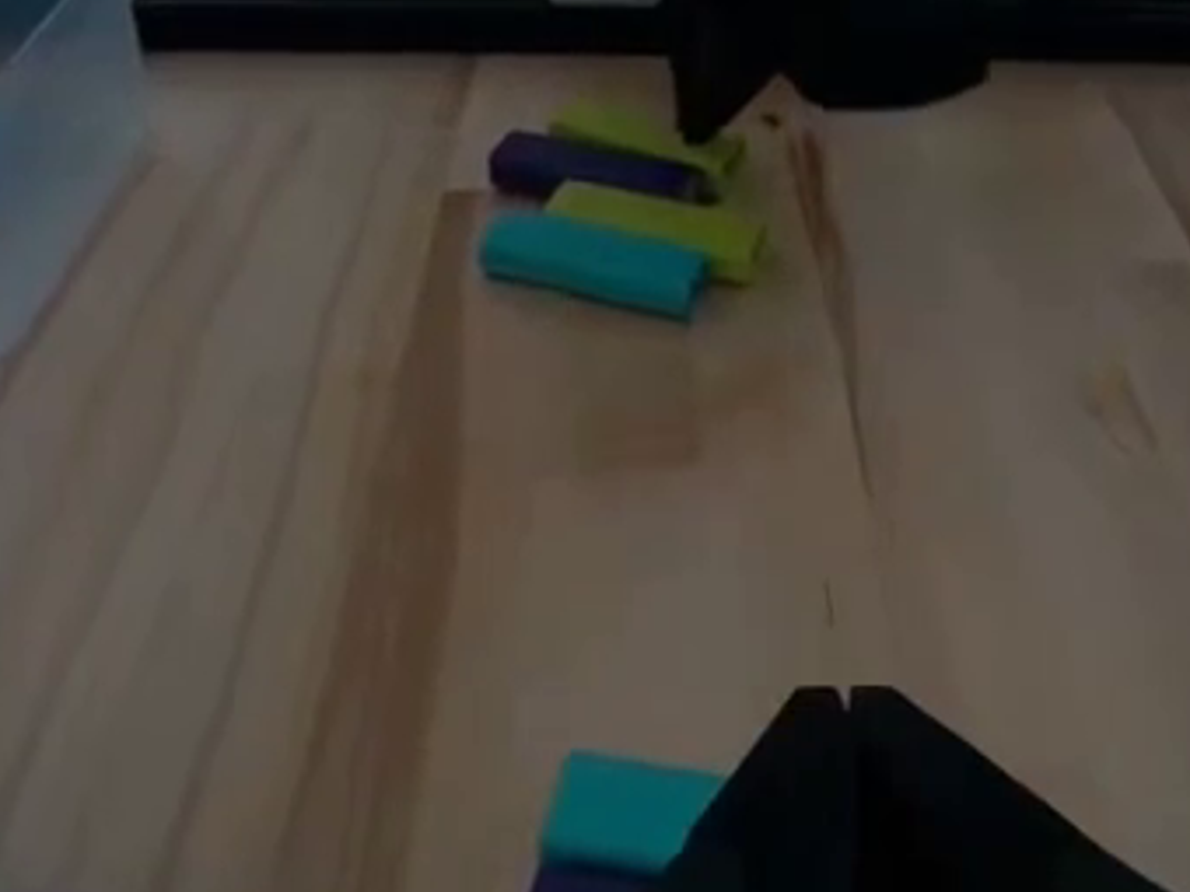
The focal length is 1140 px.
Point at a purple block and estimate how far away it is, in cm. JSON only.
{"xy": [540, 162], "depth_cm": 41.4}
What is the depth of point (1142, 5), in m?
0.519
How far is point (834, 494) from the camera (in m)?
0.321
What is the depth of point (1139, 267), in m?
0.406
